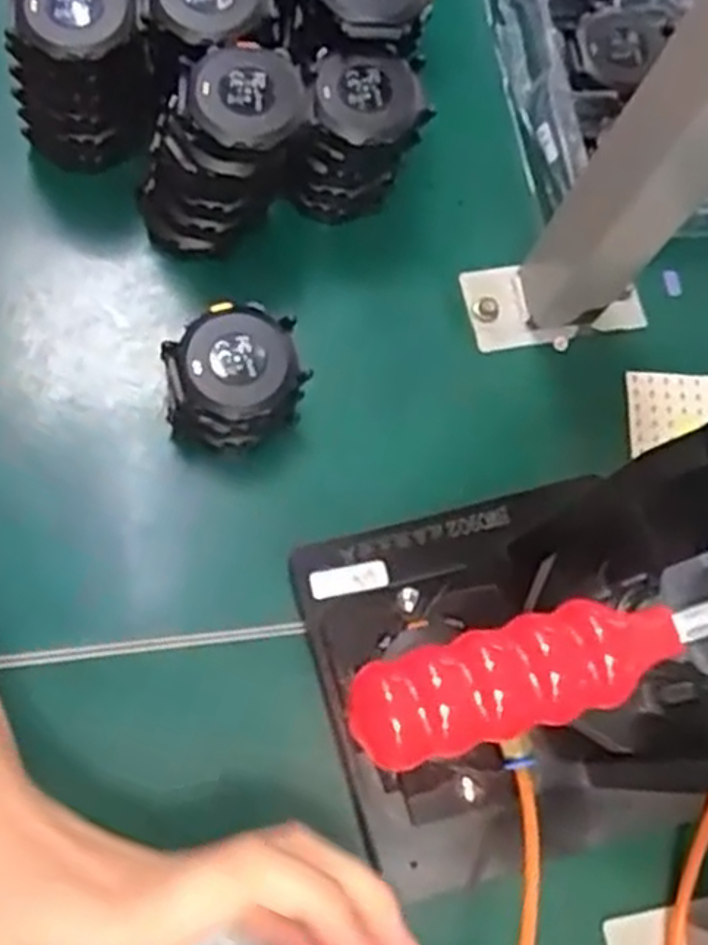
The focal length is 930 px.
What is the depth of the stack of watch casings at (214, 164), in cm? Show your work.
Endpoints: (262, 47), (172, 254)
Real size ≈ 9.5 cm
Size in pixels = √((262 − 172)² + (254 − 47)²) = 226 px
Depth = focal length × real size / size in pixels = 930 × 9.5 / 226 = 39.1 cm
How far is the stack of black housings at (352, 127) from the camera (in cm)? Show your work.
Endpoints: (338, 52), (338, 223)
Real size ≈ 7.5 cm
Size in pixels = 223 − 52 = 171 px
Depth = focal length × real size / size in pixels = 930 × 7.5 / 171 = 40.8 cm
